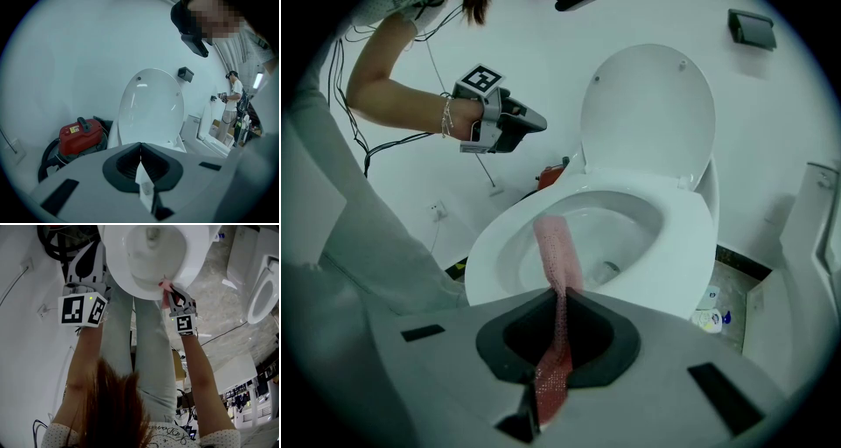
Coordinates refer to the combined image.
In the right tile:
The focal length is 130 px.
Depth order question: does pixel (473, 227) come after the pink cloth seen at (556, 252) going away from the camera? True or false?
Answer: true
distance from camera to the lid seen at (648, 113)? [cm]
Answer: around 24.6 cm
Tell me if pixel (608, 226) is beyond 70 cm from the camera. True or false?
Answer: false
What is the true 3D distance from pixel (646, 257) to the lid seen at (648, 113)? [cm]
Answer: around 36.2 cm
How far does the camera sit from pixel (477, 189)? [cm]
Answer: around 66.0 cm
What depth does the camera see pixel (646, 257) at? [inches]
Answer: around 5.6 in
